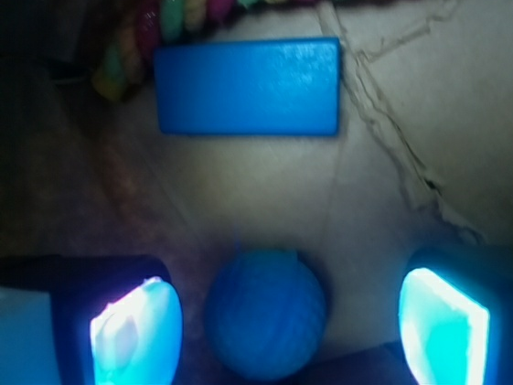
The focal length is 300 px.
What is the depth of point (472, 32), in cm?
9.6
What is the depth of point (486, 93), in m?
0.10
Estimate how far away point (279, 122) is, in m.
0.10
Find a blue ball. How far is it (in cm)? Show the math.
Location: (265, 304)
Edges: (204, 315), (325, 315)
Size in the image = 325 - 204 = 121 px
Actual size ≈ 4.0 cm
Distance = focal length · actual size / size in the image = 300 · 4.0 / 121 = 9.9 cm
